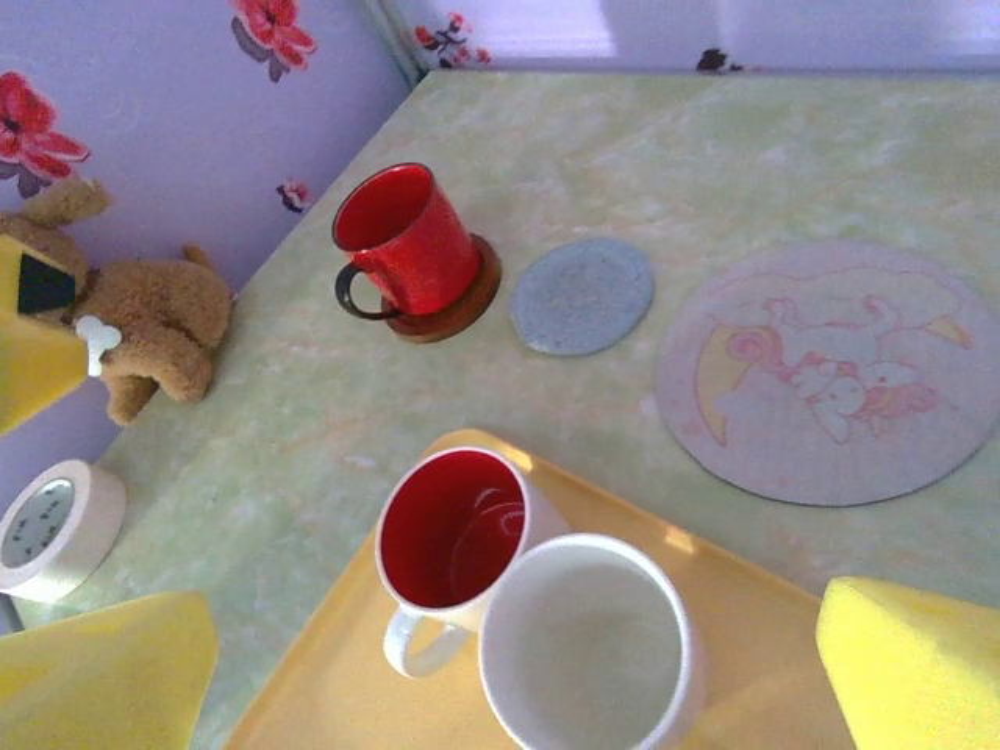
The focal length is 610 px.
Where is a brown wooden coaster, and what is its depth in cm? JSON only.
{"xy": [422, 328], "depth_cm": 48.4}
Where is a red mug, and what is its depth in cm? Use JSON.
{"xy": [400, 261], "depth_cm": 43.7}
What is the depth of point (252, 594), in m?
0.430
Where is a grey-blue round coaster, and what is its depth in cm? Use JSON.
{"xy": [582, 297], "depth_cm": 44.2}
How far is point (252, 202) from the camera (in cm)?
70.2
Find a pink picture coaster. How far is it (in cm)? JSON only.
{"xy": [828, 375], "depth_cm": 34.2}
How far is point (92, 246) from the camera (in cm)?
59.5
